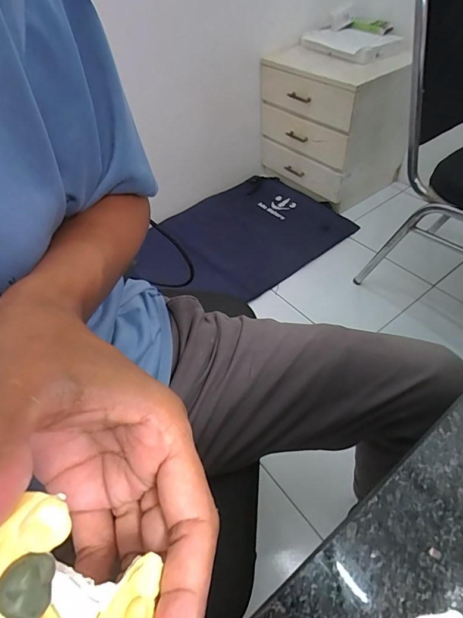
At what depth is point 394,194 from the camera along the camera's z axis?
163.5 cm

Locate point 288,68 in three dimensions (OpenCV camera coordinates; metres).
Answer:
(0.213, -0.890, 1.349)

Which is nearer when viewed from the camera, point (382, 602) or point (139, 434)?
point (382, 602)

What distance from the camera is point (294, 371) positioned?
0.432 metres

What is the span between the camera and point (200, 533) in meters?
0.124

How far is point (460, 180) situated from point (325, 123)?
522mm

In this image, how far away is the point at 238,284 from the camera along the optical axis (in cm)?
127.6

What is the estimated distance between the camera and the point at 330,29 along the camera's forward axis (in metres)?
1.402

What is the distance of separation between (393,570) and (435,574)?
0.012 m

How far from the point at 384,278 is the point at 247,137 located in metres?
0.700

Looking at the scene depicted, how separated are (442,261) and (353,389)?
0.993m

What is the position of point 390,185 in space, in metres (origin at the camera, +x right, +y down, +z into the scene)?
(0.714, -0.554, 1.634)

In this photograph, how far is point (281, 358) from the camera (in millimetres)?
441

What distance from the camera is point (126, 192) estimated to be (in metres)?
0.298

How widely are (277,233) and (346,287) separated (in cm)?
42.0

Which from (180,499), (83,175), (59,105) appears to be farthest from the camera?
(83,175)

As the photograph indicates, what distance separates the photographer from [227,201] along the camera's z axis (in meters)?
1.629

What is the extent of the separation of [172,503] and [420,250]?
4.297 ft

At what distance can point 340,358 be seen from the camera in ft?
1.442

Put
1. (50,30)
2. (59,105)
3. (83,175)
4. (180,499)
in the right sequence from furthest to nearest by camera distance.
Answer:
(83,175)
(59,105)
(50,30)
(180,499)

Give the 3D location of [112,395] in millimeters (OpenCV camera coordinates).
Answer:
(-45, 33, 137)

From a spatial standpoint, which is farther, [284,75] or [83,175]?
[284,75]

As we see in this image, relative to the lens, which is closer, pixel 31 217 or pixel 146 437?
pixel 146 437
